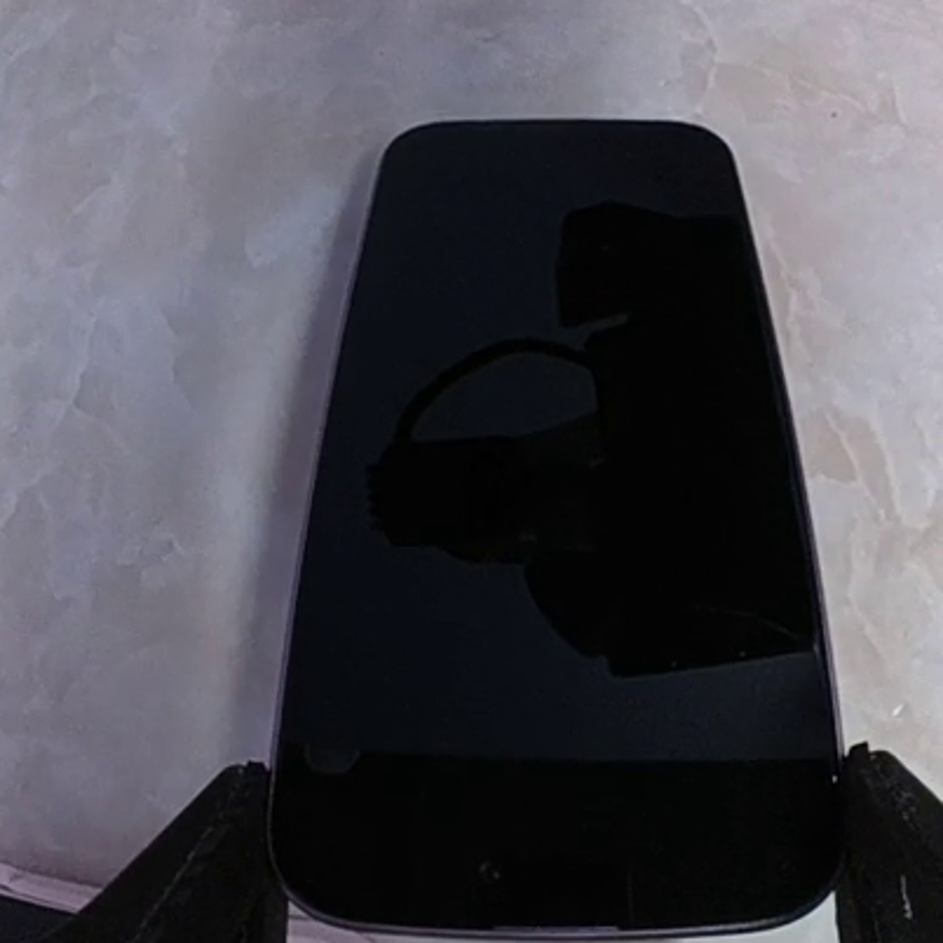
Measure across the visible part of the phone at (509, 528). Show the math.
Physical span ≈ 7.1 cm
Edge pixels: (308, 528), (810, 528)
Span in the image = 810 - 308 = 502 px
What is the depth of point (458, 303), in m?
0.137
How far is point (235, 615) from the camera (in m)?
0.154
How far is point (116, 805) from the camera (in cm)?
14.6
